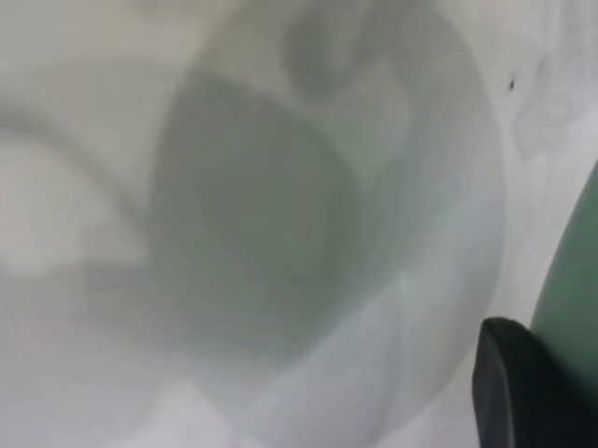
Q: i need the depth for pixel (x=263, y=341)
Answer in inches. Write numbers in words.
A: Eight inches.
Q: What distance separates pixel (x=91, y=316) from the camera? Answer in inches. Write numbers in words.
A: Seven inches.
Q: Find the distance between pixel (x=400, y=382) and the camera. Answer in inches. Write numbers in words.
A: Eleven inches.
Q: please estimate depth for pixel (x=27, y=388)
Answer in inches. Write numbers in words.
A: Six inches.
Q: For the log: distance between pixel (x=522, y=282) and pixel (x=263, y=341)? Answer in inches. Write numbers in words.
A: Seven inches.
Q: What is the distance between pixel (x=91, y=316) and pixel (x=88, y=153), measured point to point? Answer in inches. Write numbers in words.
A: Two inches.
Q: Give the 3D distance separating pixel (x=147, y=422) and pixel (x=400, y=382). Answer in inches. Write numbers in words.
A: Five inches.
